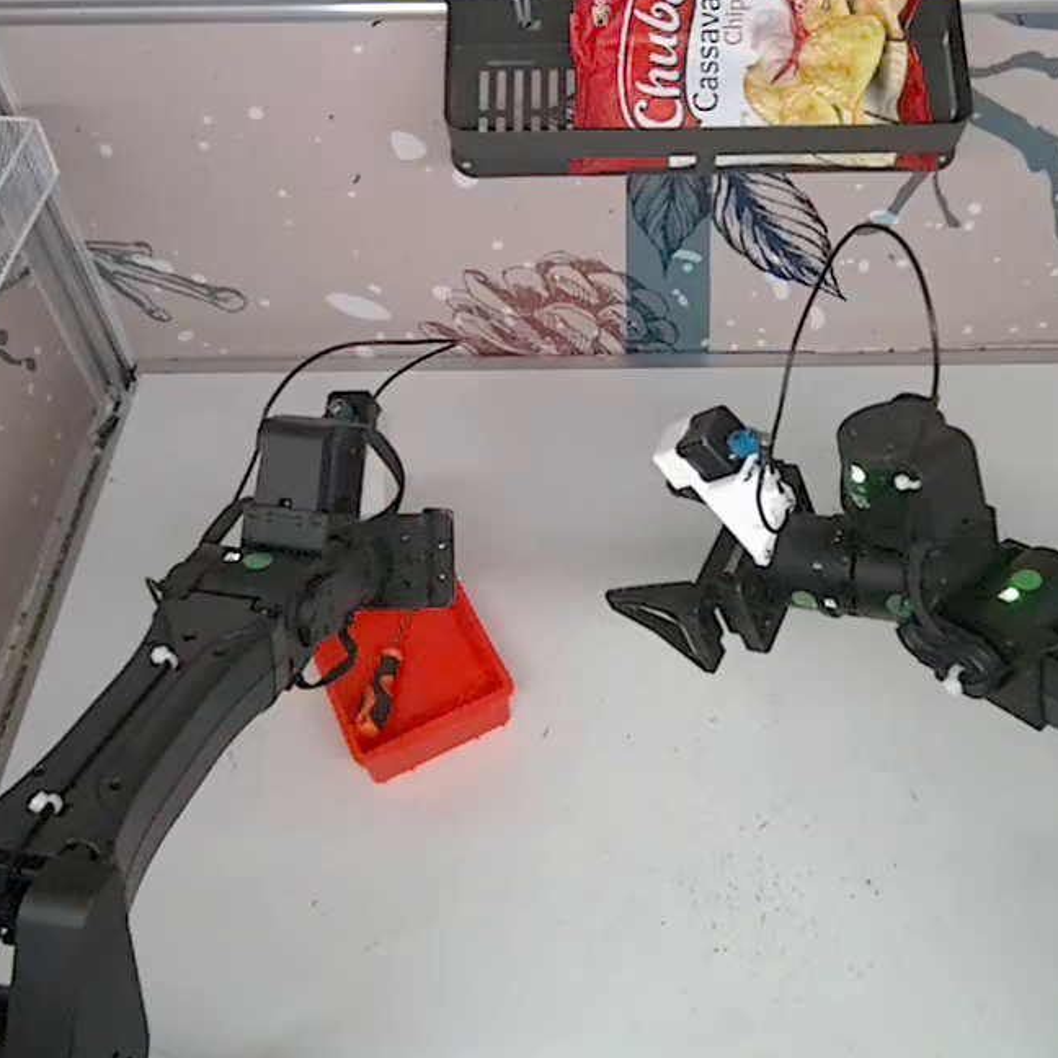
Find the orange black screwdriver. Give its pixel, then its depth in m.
(374, 714), 0.954 m
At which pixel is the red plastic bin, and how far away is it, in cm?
(444, 701), 94.5 cm
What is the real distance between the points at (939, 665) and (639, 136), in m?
0.481
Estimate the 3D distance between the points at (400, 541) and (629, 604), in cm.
17.5
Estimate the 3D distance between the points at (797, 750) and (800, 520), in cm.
33.2
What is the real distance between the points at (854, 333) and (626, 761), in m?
0.545
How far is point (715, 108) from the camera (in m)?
0.896
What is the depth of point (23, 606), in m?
1.107
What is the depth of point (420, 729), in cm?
90.8
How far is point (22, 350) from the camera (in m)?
1.118
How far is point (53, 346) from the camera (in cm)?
117.9
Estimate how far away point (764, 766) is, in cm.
95.0
